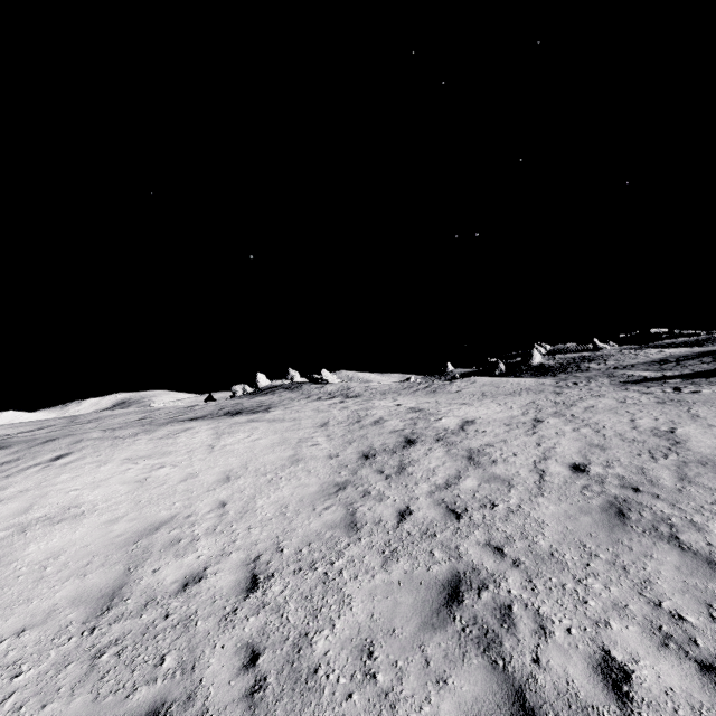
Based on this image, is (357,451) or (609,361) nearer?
(357,451)

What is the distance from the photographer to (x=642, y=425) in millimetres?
12500

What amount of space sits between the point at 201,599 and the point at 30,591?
2774mm

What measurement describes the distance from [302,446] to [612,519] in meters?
8.60

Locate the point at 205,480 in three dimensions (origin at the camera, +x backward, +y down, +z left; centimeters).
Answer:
(-948, 325, 405)

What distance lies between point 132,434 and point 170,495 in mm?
5098

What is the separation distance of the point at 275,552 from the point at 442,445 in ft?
23.7

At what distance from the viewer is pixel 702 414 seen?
43.1 feet

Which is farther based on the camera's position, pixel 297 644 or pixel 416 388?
pixel 416 388

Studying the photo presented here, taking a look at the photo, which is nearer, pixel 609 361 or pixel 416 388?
pixel 416 388

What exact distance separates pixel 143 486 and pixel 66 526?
1914 millimetres

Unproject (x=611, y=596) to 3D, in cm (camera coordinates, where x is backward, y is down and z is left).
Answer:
(-495, 330, -351)

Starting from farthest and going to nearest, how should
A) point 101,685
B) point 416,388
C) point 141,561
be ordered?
point 416,388 > point 141,561 > point 101,685

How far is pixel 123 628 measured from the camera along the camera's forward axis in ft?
16.3

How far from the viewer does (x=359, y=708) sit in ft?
12.3

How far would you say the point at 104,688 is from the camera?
4.12 m

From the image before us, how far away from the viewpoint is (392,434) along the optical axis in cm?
1383

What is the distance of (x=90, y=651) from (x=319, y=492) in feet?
16.0

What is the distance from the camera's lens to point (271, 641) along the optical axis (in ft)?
15.1

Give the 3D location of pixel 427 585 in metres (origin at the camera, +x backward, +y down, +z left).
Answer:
(-5.42, 3.45, -1.06)

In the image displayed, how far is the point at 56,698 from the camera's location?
4.04 meters

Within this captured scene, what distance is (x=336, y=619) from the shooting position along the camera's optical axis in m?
4.91

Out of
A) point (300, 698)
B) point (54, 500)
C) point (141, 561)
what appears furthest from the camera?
point (54, 500)
